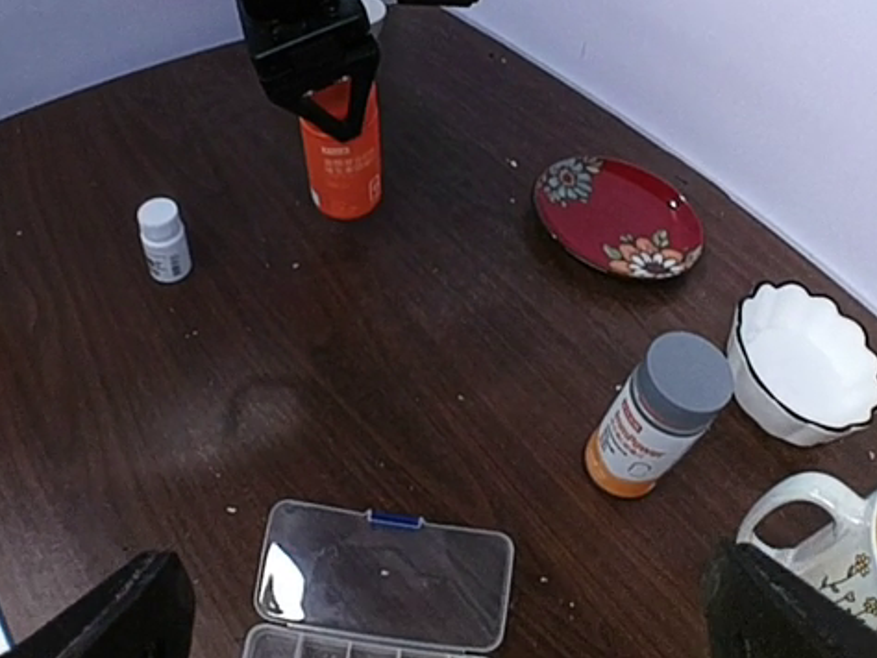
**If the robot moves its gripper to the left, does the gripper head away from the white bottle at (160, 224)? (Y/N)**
N

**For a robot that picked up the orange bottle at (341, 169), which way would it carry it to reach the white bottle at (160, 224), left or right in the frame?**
left

